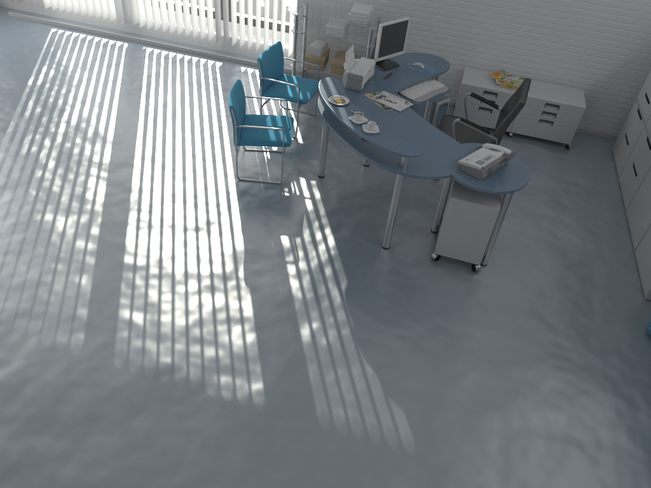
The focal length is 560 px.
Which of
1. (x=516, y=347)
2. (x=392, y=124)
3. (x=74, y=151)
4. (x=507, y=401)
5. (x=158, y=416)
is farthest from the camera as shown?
(x=74, y=151)

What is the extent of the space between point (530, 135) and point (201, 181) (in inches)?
134

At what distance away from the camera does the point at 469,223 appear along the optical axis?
406 centimetres

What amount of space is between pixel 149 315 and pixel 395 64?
3.15m

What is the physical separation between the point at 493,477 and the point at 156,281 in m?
2.50

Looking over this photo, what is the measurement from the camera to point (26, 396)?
320 centimetres

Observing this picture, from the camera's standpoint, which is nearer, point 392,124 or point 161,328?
point 161,328

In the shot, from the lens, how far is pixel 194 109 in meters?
5.82

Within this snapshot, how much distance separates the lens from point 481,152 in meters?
4.04

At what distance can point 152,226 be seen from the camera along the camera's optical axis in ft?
14.4

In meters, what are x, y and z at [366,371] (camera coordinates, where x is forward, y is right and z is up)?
(3.53, 0.26, -0.80)

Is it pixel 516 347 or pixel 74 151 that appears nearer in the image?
pixel 516 347

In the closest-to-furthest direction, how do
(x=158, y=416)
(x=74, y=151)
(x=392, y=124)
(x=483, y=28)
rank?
(x=158, y=416) → (x=392, y=124) → (x=74, y=151) → (x=483, y=28)

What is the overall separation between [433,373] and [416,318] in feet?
1.51

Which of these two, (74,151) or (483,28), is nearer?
(74,151)

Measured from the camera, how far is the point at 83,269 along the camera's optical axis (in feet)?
13.1

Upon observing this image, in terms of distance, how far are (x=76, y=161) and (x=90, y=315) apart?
6.11ft

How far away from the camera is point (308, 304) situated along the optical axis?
12.8ft

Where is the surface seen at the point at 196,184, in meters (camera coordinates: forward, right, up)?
(4.85, -1.11, 0.51)

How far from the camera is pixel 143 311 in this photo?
374 cm

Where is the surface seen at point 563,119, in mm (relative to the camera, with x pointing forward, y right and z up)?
(5673, 2396, 1257)

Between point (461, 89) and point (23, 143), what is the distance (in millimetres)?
4220

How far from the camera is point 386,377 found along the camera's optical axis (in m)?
3.51
